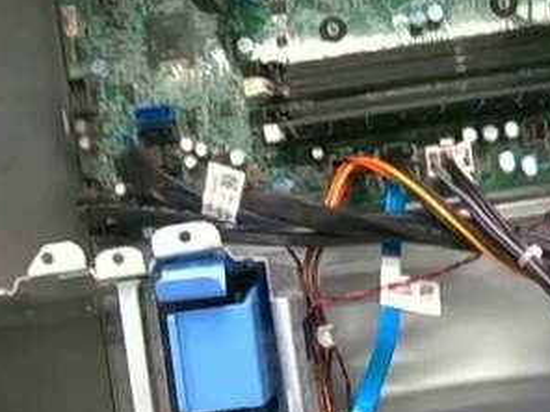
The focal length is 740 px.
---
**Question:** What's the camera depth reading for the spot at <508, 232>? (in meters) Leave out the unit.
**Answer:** 0.260

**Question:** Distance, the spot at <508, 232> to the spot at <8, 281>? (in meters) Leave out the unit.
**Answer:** 0.171

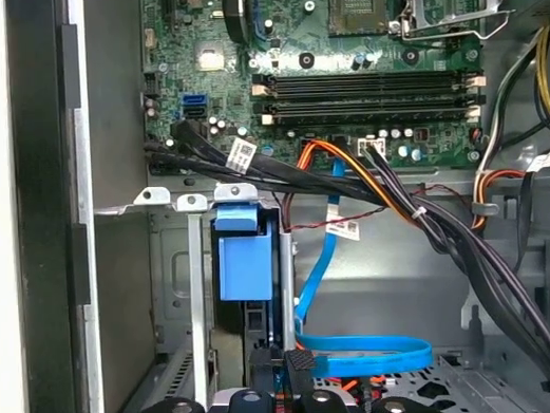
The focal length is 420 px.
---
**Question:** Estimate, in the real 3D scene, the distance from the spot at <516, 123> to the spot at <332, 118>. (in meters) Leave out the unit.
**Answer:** 0.139

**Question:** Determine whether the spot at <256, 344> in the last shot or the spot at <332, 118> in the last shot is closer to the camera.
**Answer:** spot at <256, 344> in the last shot

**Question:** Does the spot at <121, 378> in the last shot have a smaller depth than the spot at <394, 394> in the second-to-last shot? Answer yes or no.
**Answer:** Yes.

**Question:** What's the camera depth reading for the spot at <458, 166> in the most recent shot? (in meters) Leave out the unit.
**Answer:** 0.314

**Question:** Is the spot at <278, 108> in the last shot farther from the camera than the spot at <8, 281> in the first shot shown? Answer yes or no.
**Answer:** Yes.

